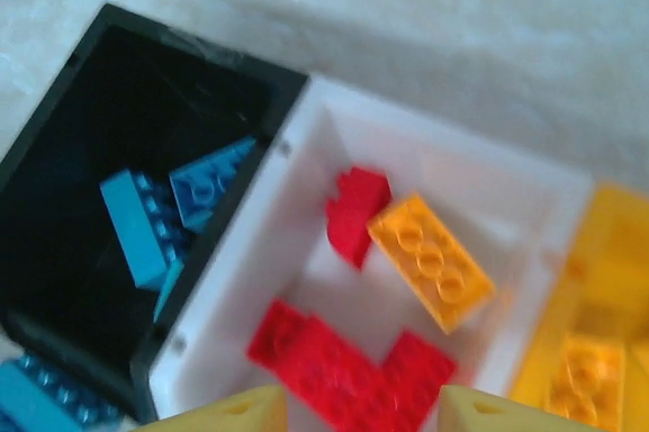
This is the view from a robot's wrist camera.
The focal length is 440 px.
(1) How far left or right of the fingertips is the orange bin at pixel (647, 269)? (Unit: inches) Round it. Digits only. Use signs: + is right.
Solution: 5
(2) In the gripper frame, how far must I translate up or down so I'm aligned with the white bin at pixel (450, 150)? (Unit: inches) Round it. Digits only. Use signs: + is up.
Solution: 1
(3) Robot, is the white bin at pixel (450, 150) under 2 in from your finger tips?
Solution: No
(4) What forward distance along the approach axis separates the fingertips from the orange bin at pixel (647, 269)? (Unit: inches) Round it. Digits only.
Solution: 4
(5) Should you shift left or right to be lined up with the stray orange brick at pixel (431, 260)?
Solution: right
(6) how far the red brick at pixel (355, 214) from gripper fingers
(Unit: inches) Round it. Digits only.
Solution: 5
